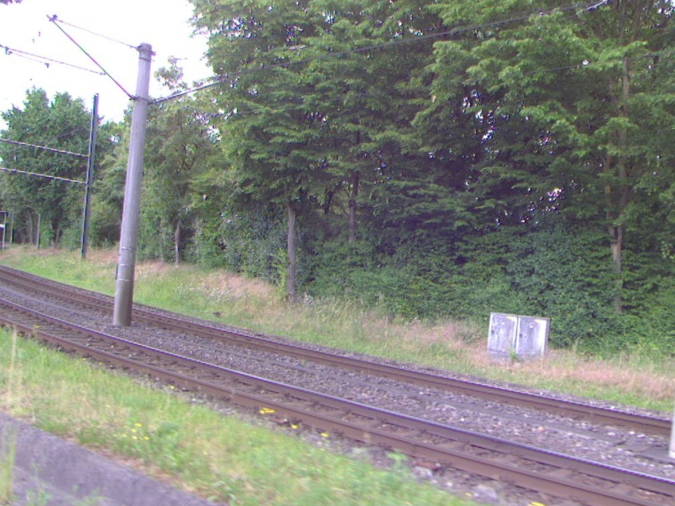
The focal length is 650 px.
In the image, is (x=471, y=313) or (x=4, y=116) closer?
(x=471, y=313)

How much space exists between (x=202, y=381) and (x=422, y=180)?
11.1 m

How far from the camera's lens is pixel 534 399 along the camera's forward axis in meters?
11.6

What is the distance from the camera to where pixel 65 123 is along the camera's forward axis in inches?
2187

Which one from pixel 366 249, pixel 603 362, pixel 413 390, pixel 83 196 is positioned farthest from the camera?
pixel 83 196

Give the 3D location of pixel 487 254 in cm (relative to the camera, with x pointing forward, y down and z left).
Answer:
(1940, 2, -452)

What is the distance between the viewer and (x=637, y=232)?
1648 centimetres

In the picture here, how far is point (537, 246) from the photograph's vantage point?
719 inches

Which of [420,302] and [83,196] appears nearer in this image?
[420,302]

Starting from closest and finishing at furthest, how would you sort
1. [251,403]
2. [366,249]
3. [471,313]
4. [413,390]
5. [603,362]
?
1. [251,403]
2. [413,390]
3. [603,362]
4. [471,313]
5. [366,249]

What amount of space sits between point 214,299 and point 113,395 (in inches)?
768

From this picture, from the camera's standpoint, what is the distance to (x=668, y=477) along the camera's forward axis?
6540mm

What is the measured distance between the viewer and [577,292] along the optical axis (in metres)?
17.5

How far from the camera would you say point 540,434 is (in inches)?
317

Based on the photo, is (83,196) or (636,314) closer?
(636,314)

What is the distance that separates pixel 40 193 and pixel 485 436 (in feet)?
177

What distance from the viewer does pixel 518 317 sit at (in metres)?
16.4

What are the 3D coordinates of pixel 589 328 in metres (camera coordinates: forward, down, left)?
(17.15, 1.95, -6.91)

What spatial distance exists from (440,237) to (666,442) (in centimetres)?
1268

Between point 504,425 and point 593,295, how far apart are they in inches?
401

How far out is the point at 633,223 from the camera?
16.1 m

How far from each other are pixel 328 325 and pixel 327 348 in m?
3.98

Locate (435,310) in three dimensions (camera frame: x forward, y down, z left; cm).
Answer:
(2065, 177, -315)
